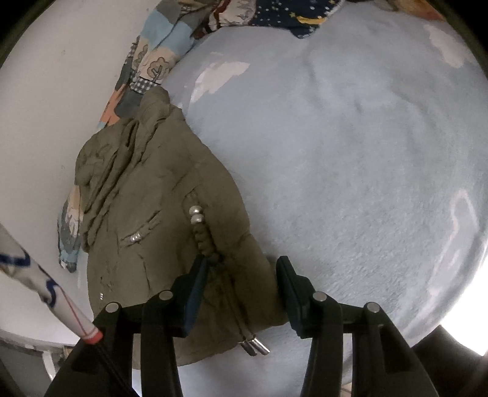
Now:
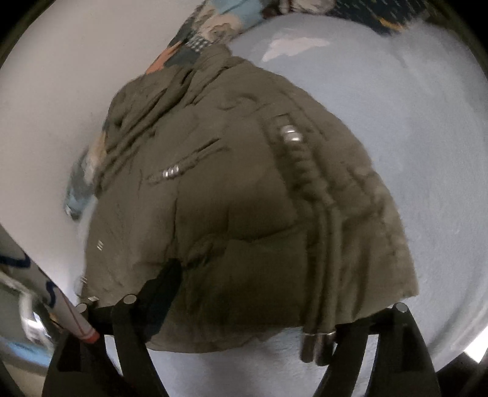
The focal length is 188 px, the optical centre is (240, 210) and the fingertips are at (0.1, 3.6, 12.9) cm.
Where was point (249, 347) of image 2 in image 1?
[225, 353]
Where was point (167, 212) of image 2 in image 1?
[141, 271]
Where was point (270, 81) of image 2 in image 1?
[185, 148]
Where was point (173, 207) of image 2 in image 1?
[143, 268]
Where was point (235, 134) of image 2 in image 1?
[167, 208]
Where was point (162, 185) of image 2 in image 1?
[132, 247]
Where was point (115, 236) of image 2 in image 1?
[111, 289]
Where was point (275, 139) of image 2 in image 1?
[188, 216]
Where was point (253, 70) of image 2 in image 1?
[176, 130]
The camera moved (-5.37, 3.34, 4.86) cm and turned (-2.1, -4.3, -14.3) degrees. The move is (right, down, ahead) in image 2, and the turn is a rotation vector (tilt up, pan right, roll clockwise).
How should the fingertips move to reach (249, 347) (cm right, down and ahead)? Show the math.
Same point in image 1: (225, 353)
Lens distortion: too large to triangulate
Estimated depth ≈ 11.2 cm
Right of the camera ≈ 0.6 cm
Down from the camera ≈ 10.1 cm
From the fingertips = (right, down, depth) − fingertips = (0.6, 10.1, 11.2) − (0.1, 3.6, 12.9) = (0.5, 6.5, -1.7) cm
Between the fingers? no
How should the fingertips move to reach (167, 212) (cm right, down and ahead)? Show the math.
Same point in image 1: (141, 271)
Lens distortion: too large to triangulate
Estimated depth ≈ 15.7 cm
Right of the camera ≈ -6.4 cm
Down from the camera ≈ 0.2 cm
From the fingertips = (right, down, depth) − fingertips = (-6.4, 0.2, 15.7) − (0.1, 3.6, 12.9) = (-6.5, -3.4, 2.8) cm
Between the fingers? no
